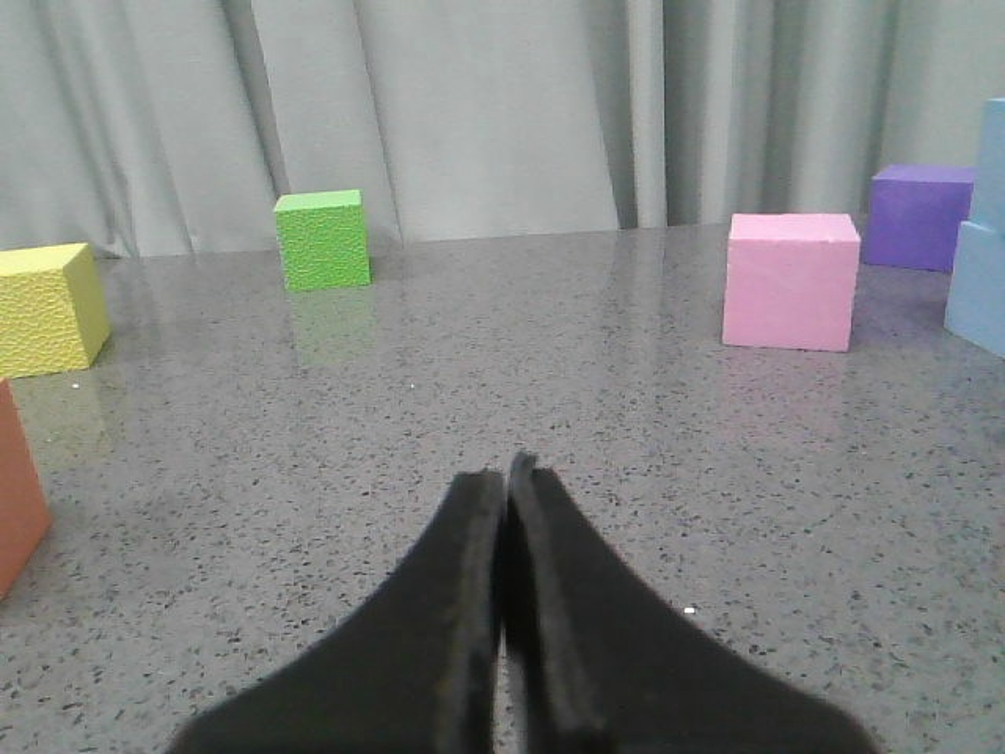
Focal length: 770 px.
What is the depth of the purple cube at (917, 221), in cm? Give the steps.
Real size ≈ 7.3 cm
Opposite edges: (912, 268), (924, 165)
Size in the image = √((924 - 912)² + (268 - 165)²) = 104 px
Depth = focal length · real size / size in the image = 770 · 7.3 / 104 = 54.0 cm
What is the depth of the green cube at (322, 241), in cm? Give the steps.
Real size ≈ 7.0 cm
Opposite edges: (317, 193), (327, 287)
Size in the image = √((327 - 317)² + (287 - 193)²) = 95 px
Depth = focal length · real size / size in the image = 770 · 7.0 / 95 = 56.7 cm
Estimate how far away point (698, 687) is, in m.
0.063
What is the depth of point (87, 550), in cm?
27.9
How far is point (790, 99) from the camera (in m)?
0.689
